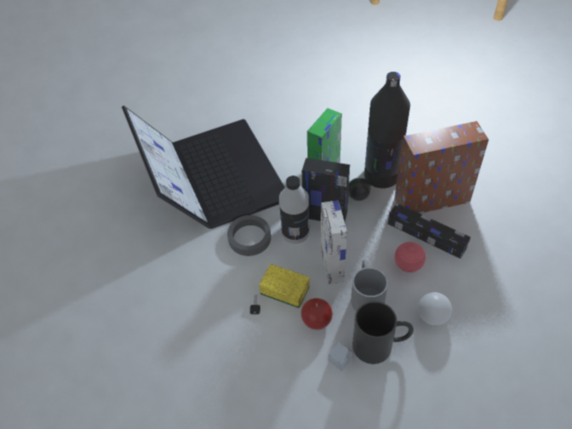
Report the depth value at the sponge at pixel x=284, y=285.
The depth is 1.34 meters.
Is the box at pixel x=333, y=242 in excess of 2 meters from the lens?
no
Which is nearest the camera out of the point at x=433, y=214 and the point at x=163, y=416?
The point at x=163, y=416 is in front.
